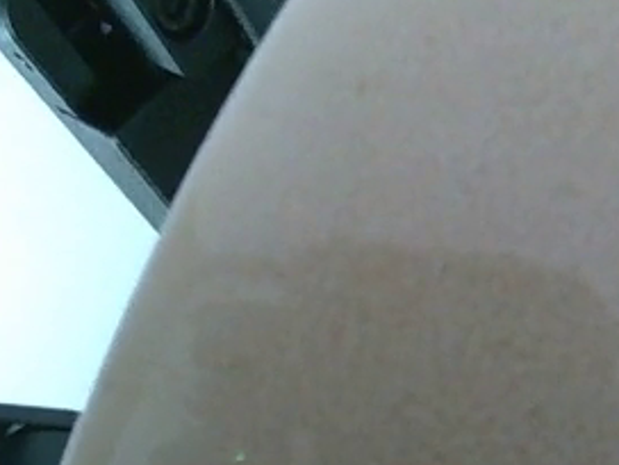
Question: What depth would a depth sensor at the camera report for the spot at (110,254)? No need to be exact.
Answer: Roughly 79 cm from the viewpoint.

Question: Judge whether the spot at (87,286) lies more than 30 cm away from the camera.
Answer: Yep

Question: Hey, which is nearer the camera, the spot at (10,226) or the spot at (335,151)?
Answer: Closer: the spot at (335,151)

